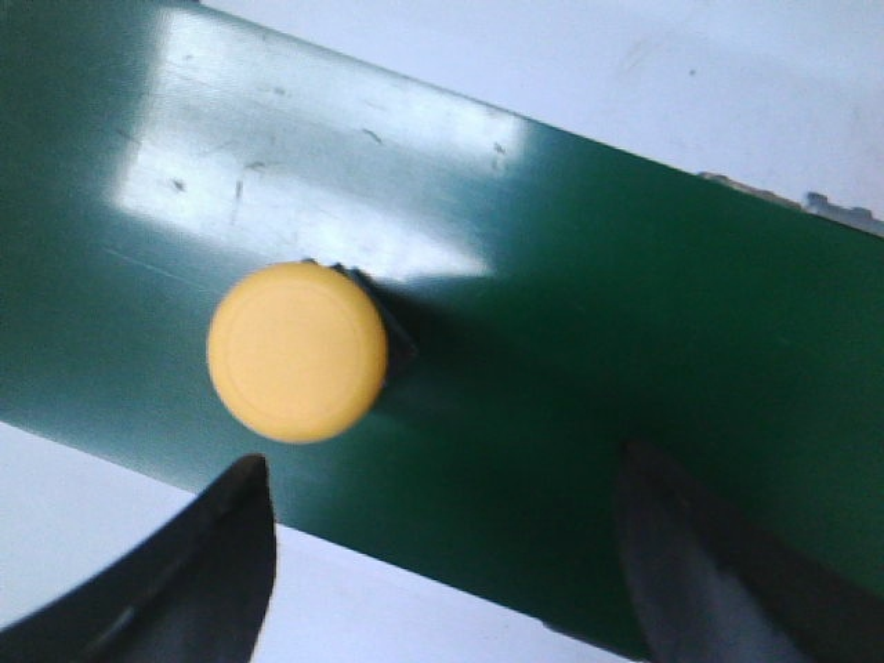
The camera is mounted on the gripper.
Looking down the gripper's axis, the fingertips are behind the yellow button by 1.3 inches.
To line up with the belt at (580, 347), the gripper must shift right.
In the photo, the yellow button is found to the left of the gripper.
The forward distance from the fingertips along the approach axis to the belt is 3.9 inches.
Looking through the wrist camera, the vertical separation between the gripper's forward line and the yellow button is 0.5 inches up.
